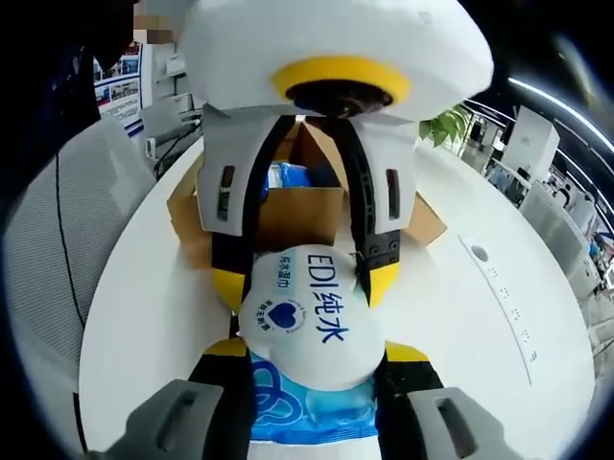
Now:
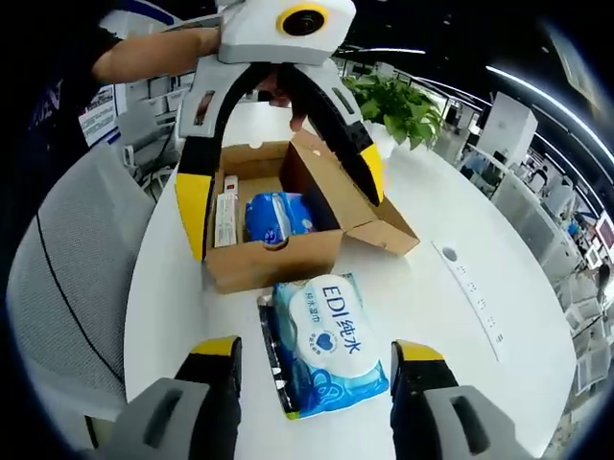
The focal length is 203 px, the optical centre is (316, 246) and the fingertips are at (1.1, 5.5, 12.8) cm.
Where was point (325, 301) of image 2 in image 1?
[307, 268]
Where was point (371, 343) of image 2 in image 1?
[365, 335]
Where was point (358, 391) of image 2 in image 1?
[332, 420]
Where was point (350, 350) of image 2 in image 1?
[325, 336]
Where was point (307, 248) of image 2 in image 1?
[296, 206]
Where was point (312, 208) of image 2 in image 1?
[316, 181]
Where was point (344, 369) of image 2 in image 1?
[307, 369]
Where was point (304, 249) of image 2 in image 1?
[292, 206]
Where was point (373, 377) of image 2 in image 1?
[362, 399]
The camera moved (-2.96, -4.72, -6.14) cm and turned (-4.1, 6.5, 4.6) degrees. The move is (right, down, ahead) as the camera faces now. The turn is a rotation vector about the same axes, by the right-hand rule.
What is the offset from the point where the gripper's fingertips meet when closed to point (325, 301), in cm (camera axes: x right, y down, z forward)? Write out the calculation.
In image 1: (307, 268)
Lens distortion: small
Corrected for the turn = (307, 268) rotated by (4.1, -6.5, -4.6) degrees = (285, 255)
Parallax in y = 255 - 301 = -46 px
Pixels from centre = 255 - 246 = 9 px
Depth = (focal length * move down - pixels from centre * move ahead) / parallax = (203 * (-4.72) - 9 * (-6.14)) / (-46) = (-958.16 - (-55.26)) / (-46) = -902.9 / (-46) = 19.6 cm
Right of the camera = (x - centre x) * depth / focal length = (325 - 316) * 19.6 / 203 = 0.9 cm
Down from the camera = (y - centre y) * depth / focal length = (301 - 246) * 19.6 / 203 = 5.3 cm
From the fingertips = (right, down, depth) - fingertips = (0.9, 5.3, 19.6) - (1.1, 5.5, 12.8) = (-0.2, -0.2, 6.8) cm
Would closing now pinch that exact spot? no
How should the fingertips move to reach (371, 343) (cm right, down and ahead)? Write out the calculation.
In image 1: (365, 335)
Lens distortion: too large to triangulate
Depth ≈ 16.5 cm
Right of the camera ≈ 5.0 cm
Down from the camera ≈ 8.8 cm
From the fingertips = (right, down, depth) - fingertips = (5.0, 8.8, 16.5) - (1.1, 5.5, 12.8) = (3.9, 3.3, 3.7) cm
Would closing now pinch that exact spot? no
